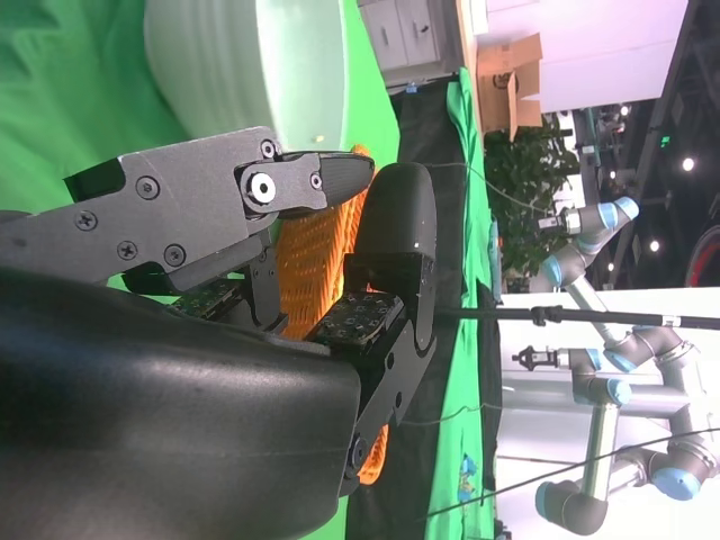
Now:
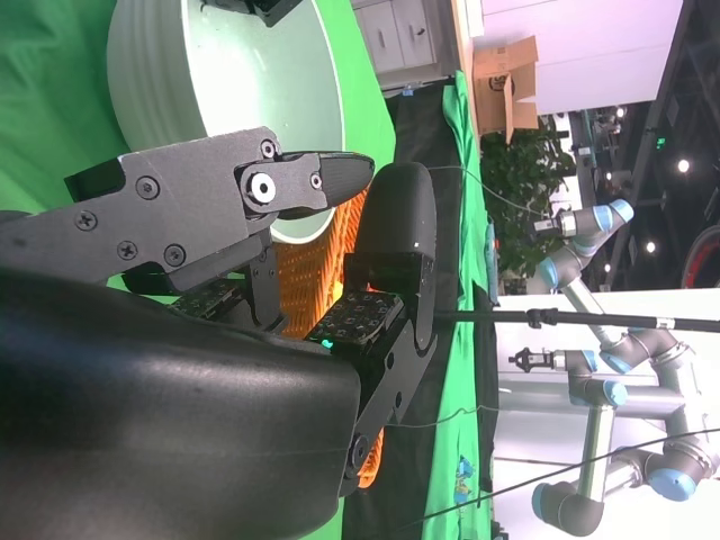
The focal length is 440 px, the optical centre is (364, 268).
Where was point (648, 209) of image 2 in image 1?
[652, 208]
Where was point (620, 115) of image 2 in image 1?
[624, 113]
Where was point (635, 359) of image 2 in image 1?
[639, 358]
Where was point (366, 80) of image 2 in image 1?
[370, 77]
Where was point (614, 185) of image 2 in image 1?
[618, 183]
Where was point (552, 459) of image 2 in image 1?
[556, 458]
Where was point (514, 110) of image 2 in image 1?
[518, 108]
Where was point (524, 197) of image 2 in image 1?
[528, 195]
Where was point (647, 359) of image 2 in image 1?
[651, 358]
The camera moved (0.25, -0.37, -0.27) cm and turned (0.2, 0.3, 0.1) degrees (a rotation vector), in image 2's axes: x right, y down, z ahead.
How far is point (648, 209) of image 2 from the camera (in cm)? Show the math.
Match in image 1: (652, 208)
Lens distortion: small
Without the rotation = (652, 208) rotated by (-0.2, -0.3, -0.1) degrees = (648, 209)
Parallax in x = 648 - 648 = 0 px, too small to triangulate
Estimated depth: about 513.6 cm
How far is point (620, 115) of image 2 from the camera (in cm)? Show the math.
Match in image 1: (624, 113)
Lens distortion: small
Without the rotation = (624, 113) rotated by (-0.2, -0.3, -0.1) degrees = (620, 115)
Parallax in x = 620 - 620 = 0 px, too small to triangulate
Estimated depth: about 511.3 cm
